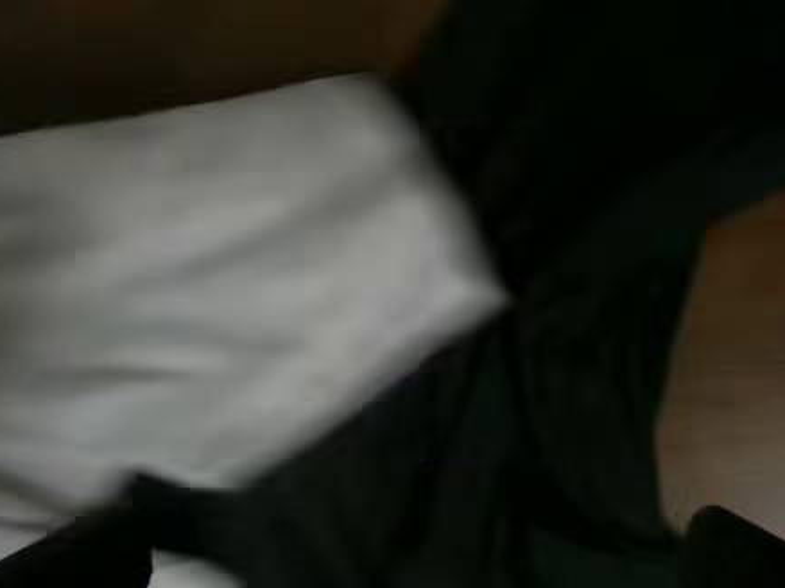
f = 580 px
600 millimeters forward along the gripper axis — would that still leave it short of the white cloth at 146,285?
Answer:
No
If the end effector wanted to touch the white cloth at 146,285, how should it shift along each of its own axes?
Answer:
151 millimeters left; 45 millimeters down; 229 millimeters forward
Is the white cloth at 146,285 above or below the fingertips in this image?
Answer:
Above
